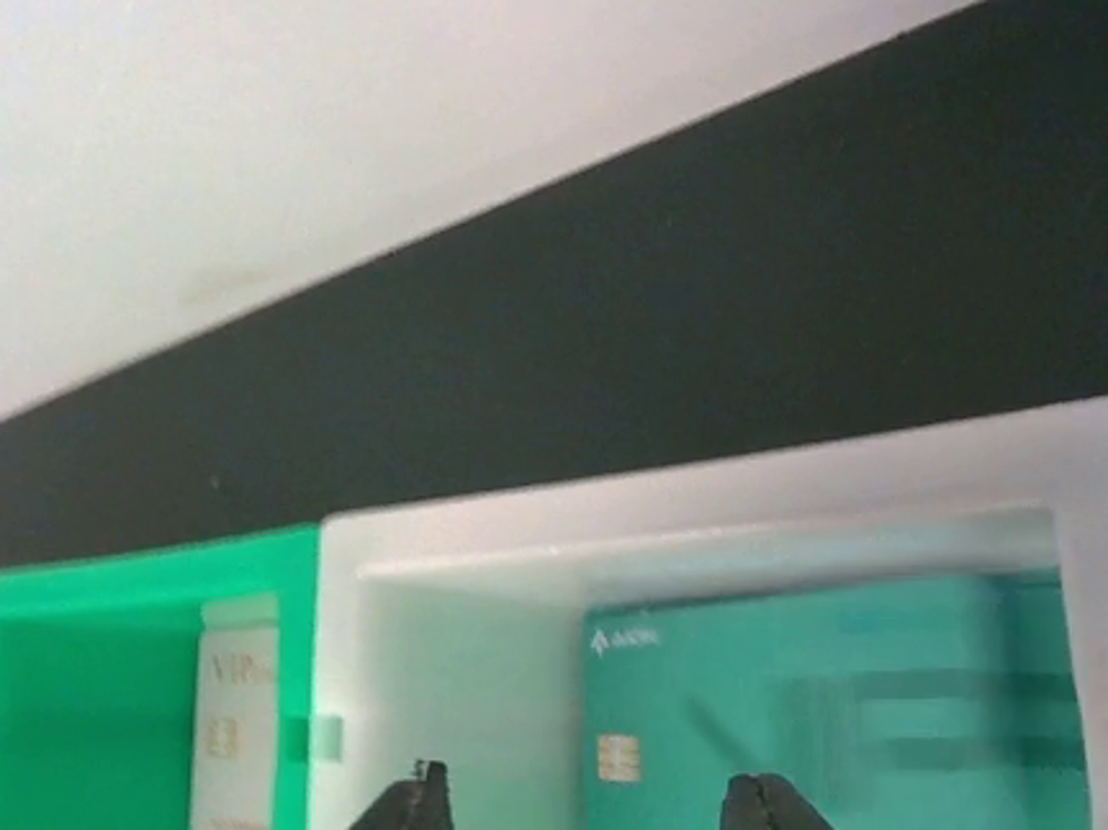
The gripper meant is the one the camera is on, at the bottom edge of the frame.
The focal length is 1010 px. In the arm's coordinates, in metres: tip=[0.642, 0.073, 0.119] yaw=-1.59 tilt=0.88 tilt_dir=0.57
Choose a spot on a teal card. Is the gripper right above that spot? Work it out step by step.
Teal card: at (877, 769)
Where the gripper would land: (875, 785)
Gap right in the image ≈ 0.001 m
Gap up in the image ≈ 0.002 m
Image right, in the arm's axes = (cos(yaw), sin(yaw)) = (cos(-1.59), sin(-1.59)) = (-0.019, -1.000)
Image up, in the arm's axes = (-sin(yaw), cos(yaw)) = (1.000, -0.019)
Move = gap right × image right + gap up × image up = 0.001 × (-0.019, -1.000) + 0.002 × (1.000, -0.019) = (0.002, -0.001) m
Target = tip + move = (0.642, 0.073) + (0.002, -0.001) = (0.644, 0.072) m
Length of the move = √(0.002² + (-0.001)²) = 0.002 m
Lined up (within 0.02 m)? 0.002 < 0.02, so yes
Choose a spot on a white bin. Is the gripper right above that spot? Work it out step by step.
White bin: at (721, 502)
Where the gripper would land: (875, 785)
Gap right in the image ≈ 0.002 m
Gap up in the image ≈ 0.036 m
Image right, in the arm's axes = (cos(yaw), sin(yaw)) = (cos(-1.59), sin(-1.59)) = (-0.019, -1.000)
Image up, in the arm's axes = (-sin(yaw), cos(yaw)) = (1.000, -0.019)
Move = gap right × image right + gap up × image up = 0.002 × (-0.019, -1.000) + 0.036 × (1.000, -0.019) = (0.036, -0.003) m
Target = tip + move = (0.642, 0.073) + (0.036, -0.003) = (0.678, 0.070) m
Length of the move = √(0.036² + (-0.003)²) = 0.036 m
Lined up (within 0.02 m)? 0.036 ≥ 0.02, so no
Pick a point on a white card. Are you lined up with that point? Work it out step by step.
White card: at (235, 718)
Where the gripper would land: (875, 785)
Gap right in the image ≈ -0.159 m
Gap up in the image ≈ 0.011 m
Image right, in the arm's axes = (cos(yaw), sin(yaw)) = (cos(-1.59), sin(-1.59)) = (-0.019, -1.000)
Image up, in the arm's axes = (-sin(yaw), cos(yaw)) = (1.000, -0.019)
Move = gap right × image right + gap up × image up = -0.159 × (-0.019, -1.000) + 0.011 × (1.000, -0.019) = (0.014, 0.159) m
Target = tip + move = (0.642, 0.073) + (0.014, 0.159) = (0.656, 0.232) m
Length of the move = √(0.014² + 0.159²) = 0.160 m
Lined up (within 0.02 m)? 0.160 ≥ 0.02, so no
